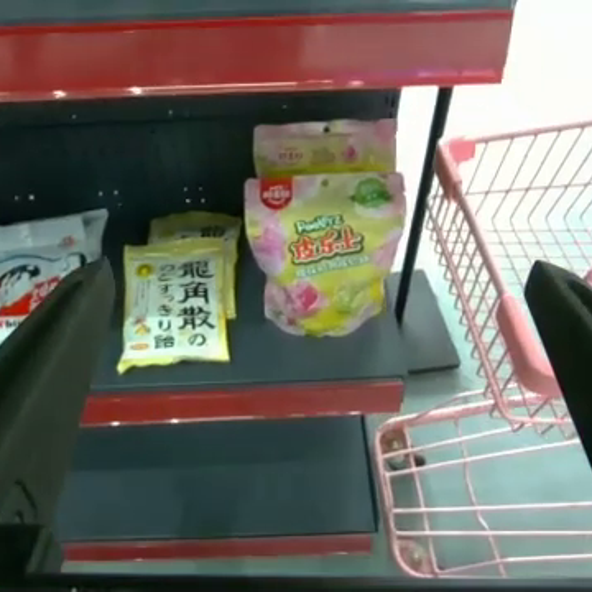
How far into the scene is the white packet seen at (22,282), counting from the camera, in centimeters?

67.6

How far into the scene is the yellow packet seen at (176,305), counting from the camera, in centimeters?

67.1

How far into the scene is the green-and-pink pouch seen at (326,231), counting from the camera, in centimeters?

57.9

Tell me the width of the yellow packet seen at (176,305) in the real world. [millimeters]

122

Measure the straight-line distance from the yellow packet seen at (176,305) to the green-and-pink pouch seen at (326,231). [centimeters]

21.5

